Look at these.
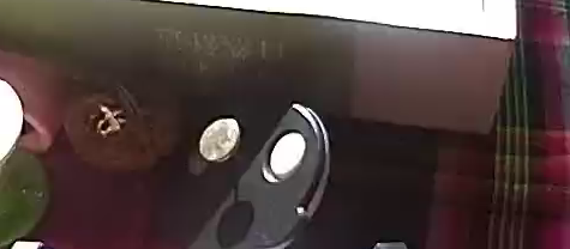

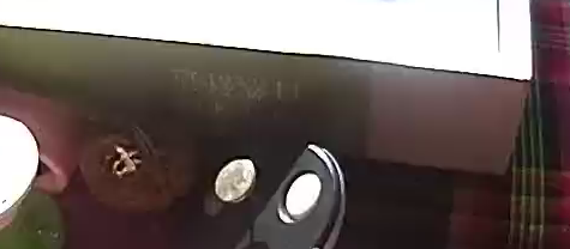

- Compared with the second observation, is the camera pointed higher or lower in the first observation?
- lower
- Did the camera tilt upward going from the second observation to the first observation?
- no
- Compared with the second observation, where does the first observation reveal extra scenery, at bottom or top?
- bottom
